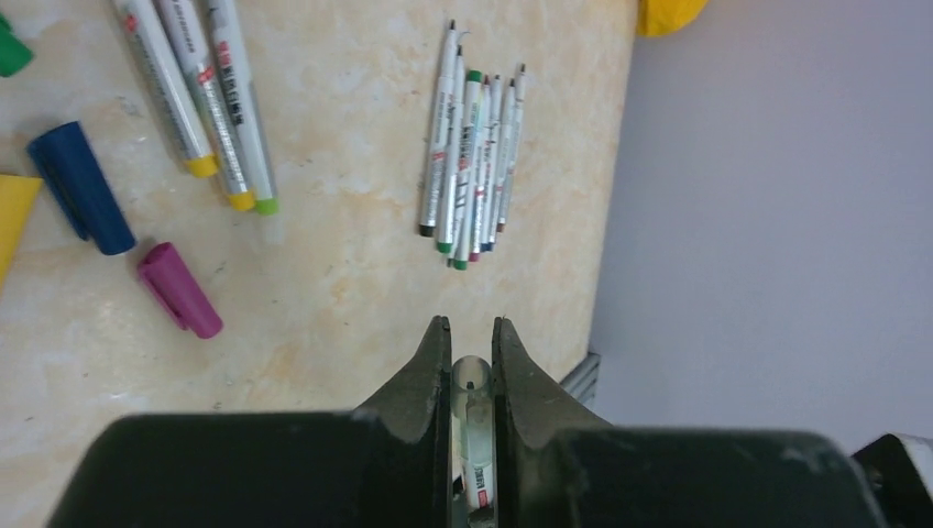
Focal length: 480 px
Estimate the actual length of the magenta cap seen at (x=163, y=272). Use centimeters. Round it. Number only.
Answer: 4
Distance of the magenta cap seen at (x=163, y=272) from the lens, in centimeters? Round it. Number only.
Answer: 17
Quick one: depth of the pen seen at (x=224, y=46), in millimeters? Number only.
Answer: 173
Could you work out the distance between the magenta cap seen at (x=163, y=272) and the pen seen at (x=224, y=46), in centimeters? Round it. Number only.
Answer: 9
